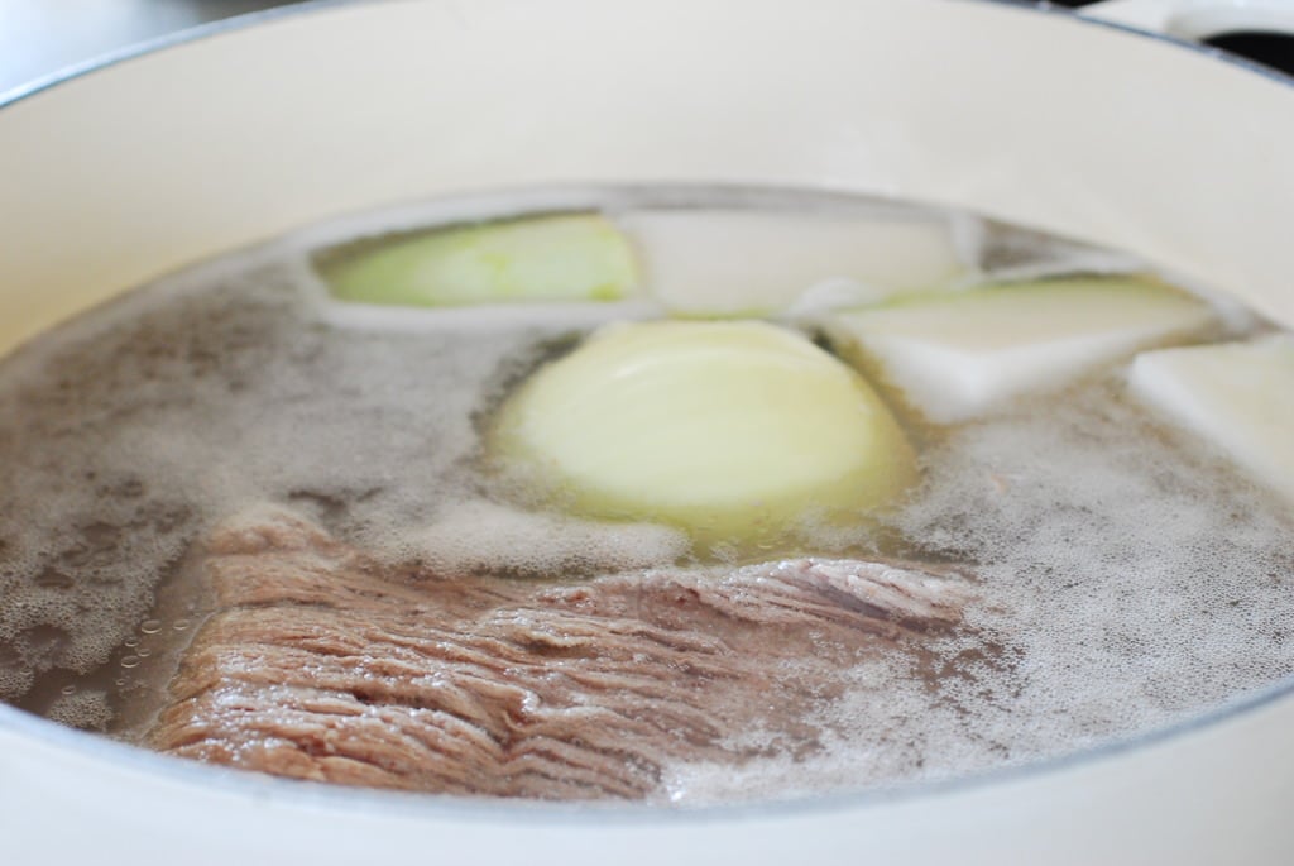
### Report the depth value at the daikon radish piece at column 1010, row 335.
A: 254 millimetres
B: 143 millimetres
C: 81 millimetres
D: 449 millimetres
D: 449 millimetres

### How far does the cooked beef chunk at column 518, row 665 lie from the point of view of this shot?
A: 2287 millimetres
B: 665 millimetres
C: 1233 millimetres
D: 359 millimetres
D: 359 millimetres

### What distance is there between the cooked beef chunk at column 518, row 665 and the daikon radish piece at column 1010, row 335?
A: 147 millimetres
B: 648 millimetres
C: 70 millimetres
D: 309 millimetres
A: 147 millimetres

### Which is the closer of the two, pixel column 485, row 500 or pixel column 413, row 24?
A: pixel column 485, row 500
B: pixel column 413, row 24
A: pixel column 485, row 500

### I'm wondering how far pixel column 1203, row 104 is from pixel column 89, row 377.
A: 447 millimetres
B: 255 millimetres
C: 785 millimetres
B: 255 millimetres

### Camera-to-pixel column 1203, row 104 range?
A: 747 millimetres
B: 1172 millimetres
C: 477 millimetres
C: 477 millimetres

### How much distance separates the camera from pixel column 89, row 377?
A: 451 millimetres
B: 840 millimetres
A: 451 millimetres

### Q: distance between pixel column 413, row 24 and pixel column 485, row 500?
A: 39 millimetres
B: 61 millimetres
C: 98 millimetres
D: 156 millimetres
D: 156 millimetres

